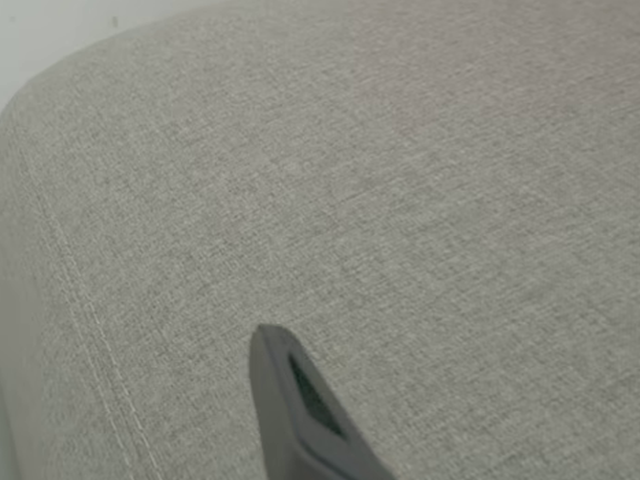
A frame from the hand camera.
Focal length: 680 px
Query: Estimate depth: the point at <363, 262>.
Result: 0.216 m
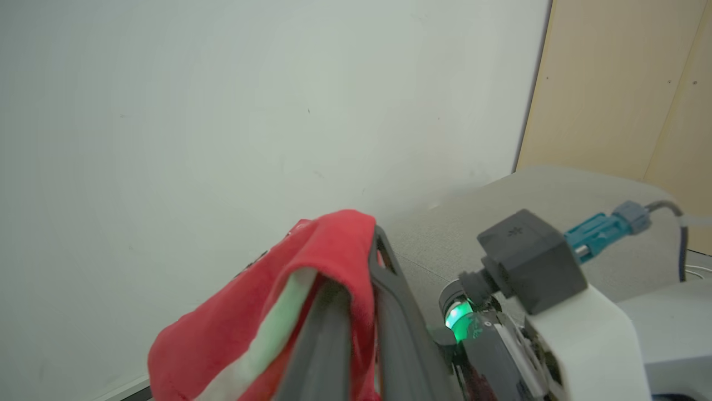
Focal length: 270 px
Query: Estimate depth: the point at <250, 159>.
Result: 0.607 m
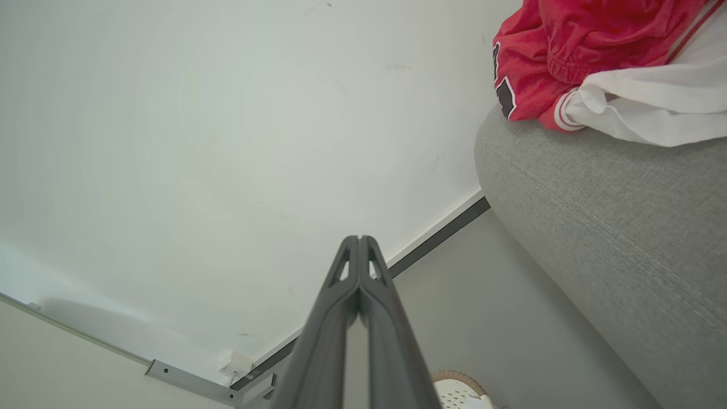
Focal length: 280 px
Query: Estimate depth: the point at <539, 100>.
Result: 0.260 m
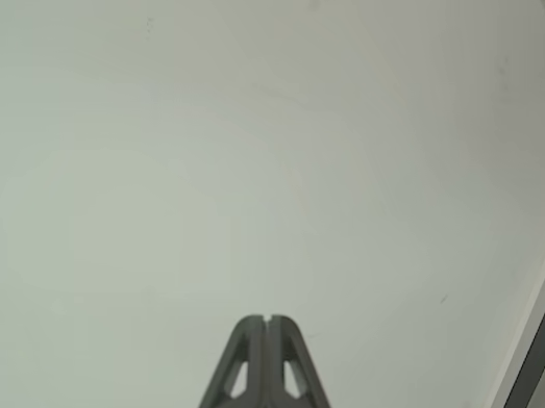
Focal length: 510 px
Query: Estimate depth: the point at <318, 260>.
Result: 0.683 m
